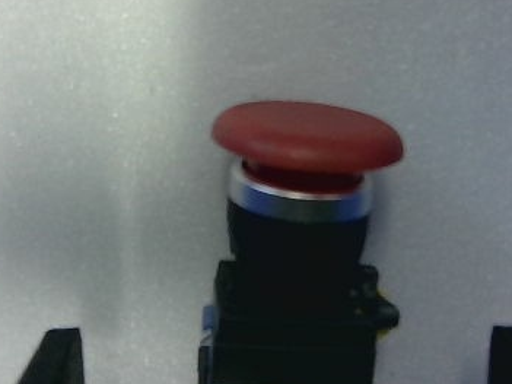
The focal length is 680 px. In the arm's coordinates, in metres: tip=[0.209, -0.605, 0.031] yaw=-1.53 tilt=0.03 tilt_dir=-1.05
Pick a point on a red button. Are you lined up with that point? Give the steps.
Red button: at (298, 251)
Where the gripper would land: (292, 341)
Gap right in the picture ≈ -0.001 m
Gap up in the picture ≈ 0.030 m
Picture right, in the arm's axes = (cos(yaw), sin(yaw)) = (cos(-1.53), sin(-1.53)) = (0.041, -0.999)
Picture up, in the arm's axes = (-sin(yaw), cos(yaw)) = (0.999, 0.041)
Move = gap right × picture right + gap up × picture up = -0.001 × (0.041, -0.999) + 0.030 × (0.999, 0.041) = (0.030, 0.002) m
Goal = tip + move = (0.209, -0.605) + (0.030, 0.002) = (0.239, -0.603) m
Distance to move = √(0.030² + 0.002²) = 0.030 m
Lined up (within 0.02 m)? 0.030 ≥ 0.02, so no
